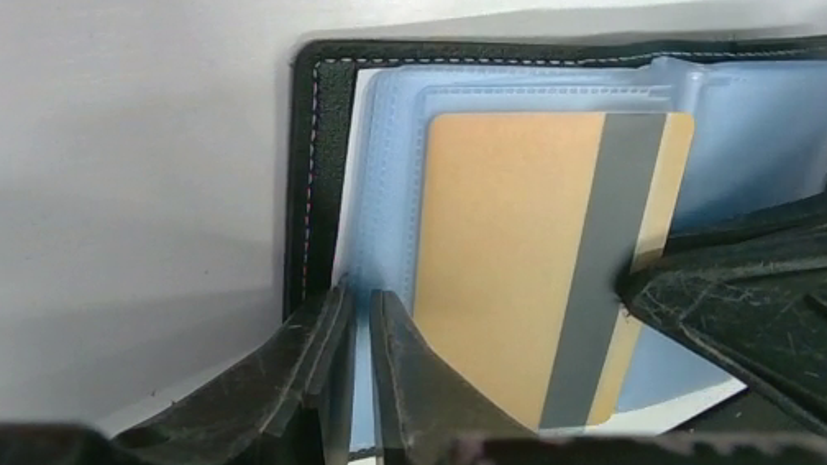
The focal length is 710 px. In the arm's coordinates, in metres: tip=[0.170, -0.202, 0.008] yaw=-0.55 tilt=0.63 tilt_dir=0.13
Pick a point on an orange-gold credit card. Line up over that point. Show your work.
Orange-gold credit card: pixel (550, 184)
Going straight down, the gripper lands at: (346, 289)
Offset right in the picture ≈ 0.040 m
Offset up in the picture ≈ 0.022 m
Picture right, in the arm's axes = (cos(yaw), sin(yaw)) = (cos(-0.55), sin(-0.55)) = (0.853, -0.523)
Picture up, in the arm's axes = (-sin(yaw), cos(yaw)) = (0.523, 0.853)
Move = offset right · picture right + offset up · picture up = 0.040 · (0.853, -0.523) + 0.022 · (0.523, 0.853) = (0.046, -0.002) m
New position = tip + move = (0.170, -0.202) + (0.046, -0.002) = (0.216, -0.204) m
Length of the move = √(0.046² + (-0.002)²) = 0.046 m
Lined up already (within 0.02 m)? 0.046 ≥ 0.02, so no
